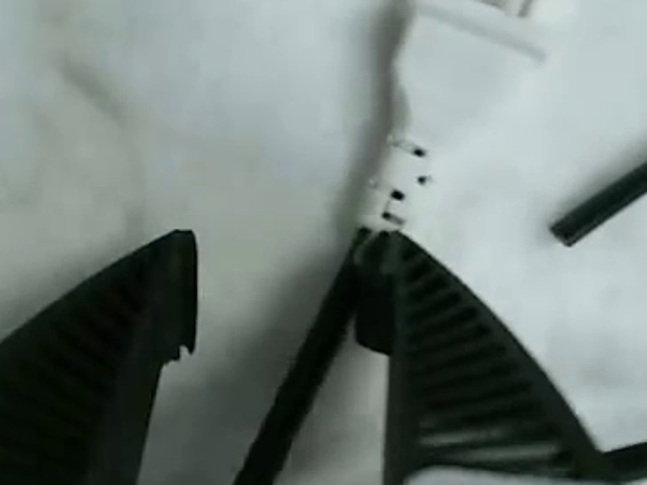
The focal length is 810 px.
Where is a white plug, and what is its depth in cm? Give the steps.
Location: (473, 38)
Edges: (395, 61), (512, 92)
Apparent span = sqrt((512 - 395)**2 + (92 - 61)**2) = 121 px
Actual span ~ 1.9 cm
Distance from the camera = focal length * actual span / apparent span = 810 * 1.9 / 121 = 12.7 cm
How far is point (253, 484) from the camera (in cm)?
12.2
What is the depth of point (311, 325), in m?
0.130
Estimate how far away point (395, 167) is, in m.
0.132
